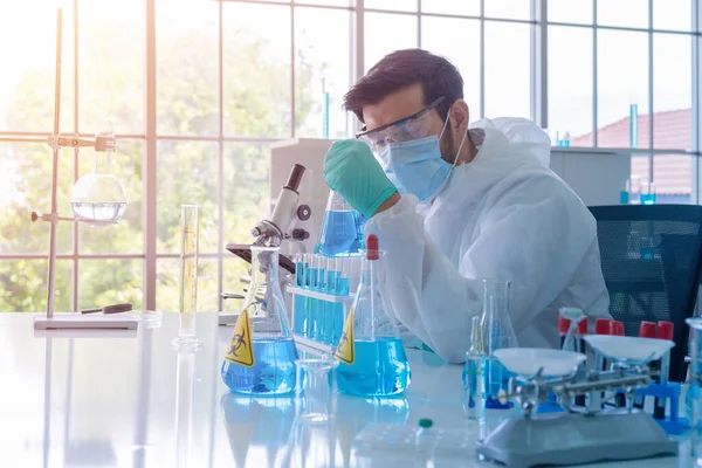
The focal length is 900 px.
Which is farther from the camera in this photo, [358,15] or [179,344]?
[358,15]

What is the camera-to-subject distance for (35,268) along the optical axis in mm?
7535

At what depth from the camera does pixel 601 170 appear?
485 centimetres

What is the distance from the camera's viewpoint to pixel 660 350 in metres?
0.89

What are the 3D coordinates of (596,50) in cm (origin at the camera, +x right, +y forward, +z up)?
(160, 584, 119)

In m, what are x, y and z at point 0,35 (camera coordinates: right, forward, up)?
(-2.47, 6.33, 1.40)

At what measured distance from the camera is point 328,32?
6.08 m

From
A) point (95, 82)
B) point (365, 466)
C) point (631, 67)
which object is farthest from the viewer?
point (95, 82)

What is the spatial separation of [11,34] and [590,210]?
5369 millimetres

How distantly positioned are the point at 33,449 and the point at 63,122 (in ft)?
17.1

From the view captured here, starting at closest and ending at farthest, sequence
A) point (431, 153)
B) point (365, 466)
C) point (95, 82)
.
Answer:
point (365, 466), point (431, 153), point (95, 82)

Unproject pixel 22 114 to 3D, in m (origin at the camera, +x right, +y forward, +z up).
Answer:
(-3.08, 8.43, 1.13)

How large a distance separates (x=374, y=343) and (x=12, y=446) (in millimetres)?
445

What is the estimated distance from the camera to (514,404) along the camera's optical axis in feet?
3.67

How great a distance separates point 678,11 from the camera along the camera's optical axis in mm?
6148

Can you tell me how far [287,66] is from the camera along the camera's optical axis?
7758 millimetres

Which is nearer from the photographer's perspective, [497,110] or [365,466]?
[365,466]

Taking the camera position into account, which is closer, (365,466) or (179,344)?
(365,466)

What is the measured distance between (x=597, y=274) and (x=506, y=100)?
3961 millimetres

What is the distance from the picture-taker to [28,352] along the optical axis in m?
1.62

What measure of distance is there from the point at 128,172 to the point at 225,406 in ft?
22.3

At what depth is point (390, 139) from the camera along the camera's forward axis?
6.12 ft

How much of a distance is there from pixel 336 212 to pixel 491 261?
0.31m
